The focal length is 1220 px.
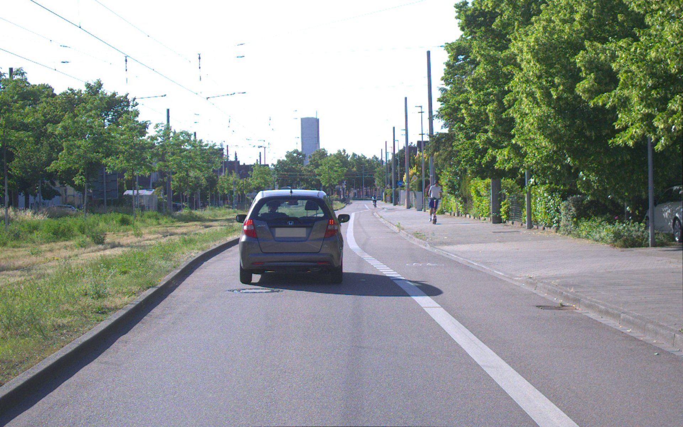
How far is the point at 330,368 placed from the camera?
1032 cm

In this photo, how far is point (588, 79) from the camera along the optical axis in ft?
95.5

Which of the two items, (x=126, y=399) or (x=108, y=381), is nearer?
(x=126, y=399)

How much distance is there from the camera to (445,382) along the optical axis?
9691mm

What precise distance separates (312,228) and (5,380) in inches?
390

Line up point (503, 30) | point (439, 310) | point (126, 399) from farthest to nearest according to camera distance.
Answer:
point (503, 30)
point (439, 310)
point (126, 399)

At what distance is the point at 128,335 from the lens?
41.6 ft

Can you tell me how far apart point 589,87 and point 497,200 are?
29598 millimetres

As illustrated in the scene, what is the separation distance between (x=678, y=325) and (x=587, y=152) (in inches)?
685

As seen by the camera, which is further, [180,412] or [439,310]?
[439,310]

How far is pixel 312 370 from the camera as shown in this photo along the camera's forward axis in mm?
10221

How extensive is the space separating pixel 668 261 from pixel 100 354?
14.9 metres

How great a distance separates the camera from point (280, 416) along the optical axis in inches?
322

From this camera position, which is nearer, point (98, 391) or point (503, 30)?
point (98, 391)

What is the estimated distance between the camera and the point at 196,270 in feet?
71.9

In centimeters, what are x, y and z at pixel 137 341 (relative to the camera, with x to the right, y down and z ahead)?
(-201, 130, 1213)

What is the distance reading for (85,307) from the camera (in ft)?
45.7

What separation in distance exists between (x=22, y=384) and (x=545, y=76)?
2280 cm

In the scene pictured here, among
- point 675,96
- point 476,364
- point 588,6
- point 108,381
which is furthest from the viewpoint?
point 588,6

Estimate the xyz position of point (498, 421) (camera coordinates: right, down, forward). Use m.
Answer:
(1.05, 1.39, 8.02)

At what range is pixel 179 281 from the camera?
18.6m

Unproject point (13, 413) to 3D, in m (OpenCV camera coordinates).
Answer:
(-2.17, 1.35, 8.11)

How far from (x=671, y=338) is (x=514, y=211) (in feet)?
121
